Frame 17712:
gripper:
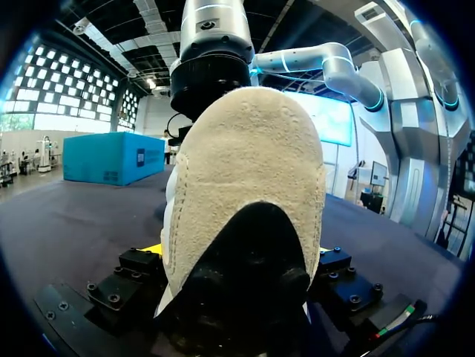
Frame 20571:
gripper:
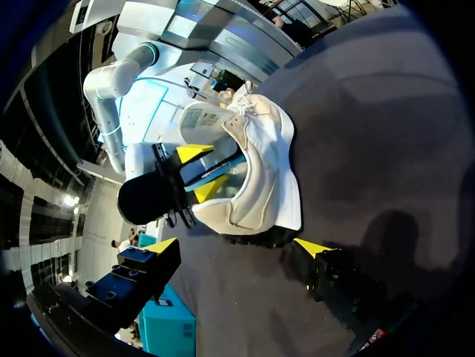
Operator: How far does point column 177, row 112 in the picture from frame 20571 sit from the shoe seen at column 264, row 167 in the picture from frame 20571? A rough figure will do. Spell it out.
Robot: Three thousand four hundred three millimetres
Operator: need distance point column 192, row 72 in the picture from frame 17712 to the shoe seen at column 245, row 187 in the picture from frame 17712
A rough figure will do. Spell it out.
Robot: Eighty-seven millimetres
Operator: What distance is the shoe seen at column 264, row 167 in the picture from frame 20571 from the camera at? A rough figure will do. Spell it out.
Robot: One hundred seventy millimetres
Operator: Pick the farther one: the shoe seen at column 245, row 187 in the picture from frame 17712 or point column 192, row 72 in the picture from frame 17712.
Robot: Point column 192, row 72 in the picture from frame 17712
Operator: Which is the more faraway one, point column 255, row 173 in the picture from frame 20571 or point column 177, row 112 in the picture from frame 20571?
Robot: Point column 177, row 112 in the picture from frame 20571
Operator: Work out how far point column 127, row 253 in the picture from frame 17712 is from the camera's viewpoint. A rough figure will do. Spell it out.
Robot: Sixty-two millimetres
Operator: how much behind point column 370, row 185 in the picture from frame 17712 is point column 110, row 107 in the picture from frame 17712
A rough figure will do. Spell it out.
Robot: Two thousand ninety-five millimetres
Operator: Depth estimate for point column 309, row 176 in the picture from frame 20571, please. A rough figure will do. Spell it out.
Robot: One hundred ninety-two millimetres
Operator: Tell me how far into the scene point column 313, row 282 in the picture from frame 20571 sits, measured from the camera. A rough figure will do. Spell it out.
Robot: Seventy millimetres
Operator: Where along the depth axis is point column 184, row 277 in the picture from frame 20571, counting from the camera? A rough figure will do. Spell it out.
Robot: Four hundred ten millimetres
